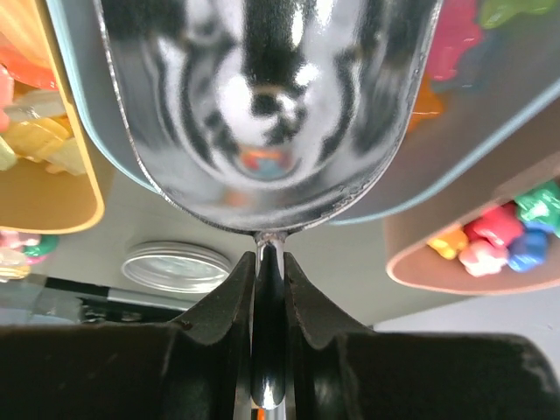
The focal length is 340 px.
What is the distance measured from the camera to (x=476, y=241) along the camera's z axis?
186 mm

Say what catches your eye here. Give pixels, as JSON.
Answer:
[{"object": "scoop", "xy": [267, 105]}]

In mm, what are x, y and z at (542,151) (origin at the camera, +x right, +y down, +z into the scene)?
(75, -17, 96)

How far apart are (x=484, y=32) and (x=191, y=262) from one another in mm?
238

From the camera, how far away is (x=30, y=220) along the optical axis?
0.128m

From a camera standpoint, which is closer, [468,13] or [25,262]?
[468,13]

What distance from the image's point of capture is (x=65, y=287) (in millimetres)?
350

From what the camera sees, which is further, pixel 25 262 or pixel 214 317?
pixel 25 262

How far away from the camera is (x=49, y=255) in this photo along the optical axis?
0.784 feet

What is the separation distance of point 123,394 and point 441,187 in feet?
0.394

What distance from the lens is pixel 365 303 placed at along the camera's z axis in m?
0.382

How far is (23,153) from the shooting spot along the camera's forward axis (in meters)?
0.126

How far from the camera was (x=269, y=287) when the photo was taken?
4.08 inches

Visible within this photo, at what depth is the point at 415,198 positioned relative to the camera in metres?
0.127

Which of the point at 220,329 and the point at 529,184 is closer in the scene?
the point at 220,329

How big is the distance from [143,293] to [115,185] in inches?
8.76

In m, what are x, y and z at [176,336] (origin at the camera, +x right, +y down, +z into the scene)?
(-0.011, 0.013, 0.036)

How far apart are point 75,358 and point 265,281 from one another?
0.075m
